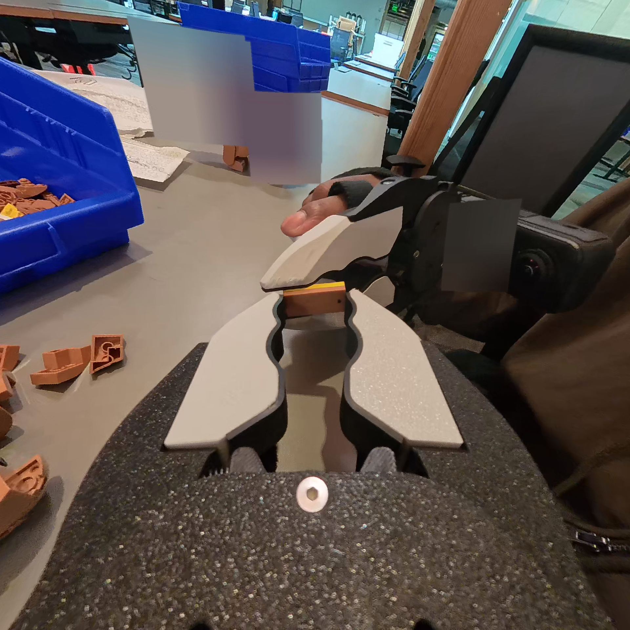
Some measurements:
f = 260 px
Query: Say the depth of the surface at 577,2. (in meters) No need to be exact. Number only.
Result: 2.58
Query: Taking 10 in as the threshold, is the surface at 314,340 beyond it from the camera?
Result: no
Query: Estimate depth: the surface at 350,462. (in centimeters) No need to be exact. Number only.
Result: 16
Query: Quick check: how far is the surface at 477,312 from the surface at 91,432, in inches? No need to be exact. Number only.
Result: 14
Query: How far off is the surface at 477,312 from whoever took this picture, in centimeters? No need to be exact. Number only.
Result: 32
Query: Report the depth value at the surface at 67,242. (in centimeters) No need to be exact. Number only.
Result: 18
